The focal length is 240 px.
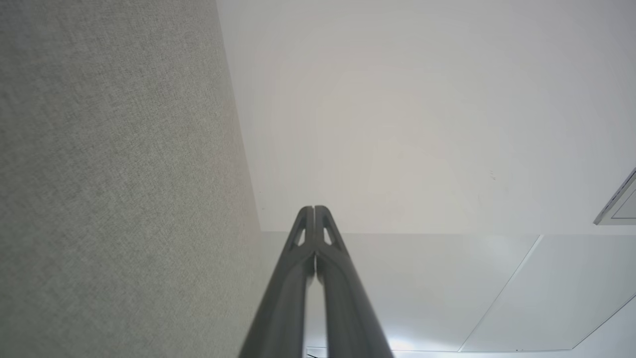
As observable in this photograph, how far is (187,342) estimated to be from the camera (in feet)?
0.756

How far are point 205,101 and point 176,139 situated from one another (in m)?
0.072

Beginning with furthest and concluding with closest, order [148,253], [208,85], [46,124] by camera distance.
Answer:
[208,85] > [148,253] > [46,124]

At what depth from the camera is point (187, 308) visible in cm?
22.8

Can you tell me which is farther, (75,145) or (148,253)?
(148,253)

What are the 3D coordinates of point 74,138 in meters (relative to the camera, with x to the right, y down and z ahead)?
(-0.129, -0.017, 0.124)

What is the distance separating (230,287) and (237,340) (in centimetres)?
10.5

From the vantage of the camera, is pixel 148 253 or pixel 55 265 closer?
pixel 55 265

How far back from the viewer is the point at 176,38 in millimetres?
210

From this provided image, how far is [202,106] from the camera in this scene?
0.256 m

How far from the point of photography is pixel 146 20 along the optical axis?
0.174 meters

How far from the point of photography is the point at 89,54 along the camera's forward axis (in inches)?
5.11

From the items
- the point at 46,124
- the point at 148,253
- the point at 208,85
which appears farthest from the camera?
the point at 208,85

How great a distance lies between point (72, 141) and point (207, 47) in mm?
194

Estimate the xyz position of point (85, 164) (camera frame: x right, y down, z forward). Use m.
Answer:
(-0.129, -0.003, 0.130)

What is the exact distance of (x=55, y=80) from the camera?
11.3cm

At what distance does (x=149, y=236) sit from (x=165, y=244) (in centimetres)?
2.0

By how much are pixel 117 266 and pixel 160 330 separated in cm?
8.2

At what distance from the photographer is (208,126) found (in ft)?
0.879

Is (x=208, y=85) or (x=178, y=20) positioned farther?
(x=208, y=85)

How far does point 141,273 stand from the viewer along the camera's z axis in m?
0.171

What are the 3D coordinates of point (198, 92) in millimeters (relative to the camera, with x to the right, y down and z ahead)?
(-123, -80, 250)
